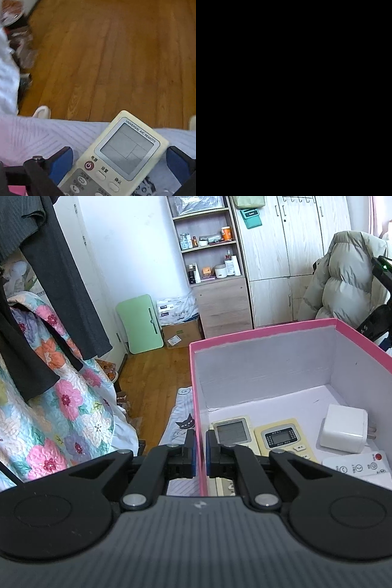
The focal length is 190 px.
The range from the camera to point x=194, y=72 is 98.8 cm.
Point x=171, y=12 has a depth from the camera of 128.5 cm.
The actual distance between point x=178, y=7 and point x=59, y=110 is close to 116.6 cm.
Comparing point x=59, y=110 with point x=88, y=38, the object at greater depth is point x=88, y=38.
Judging by eye, point x=178, y=7 is 129.8 cm from the camera.
Between point x=166, y=93 and point x=115, y=52, the one closer to the camera is point x=166, y=93.
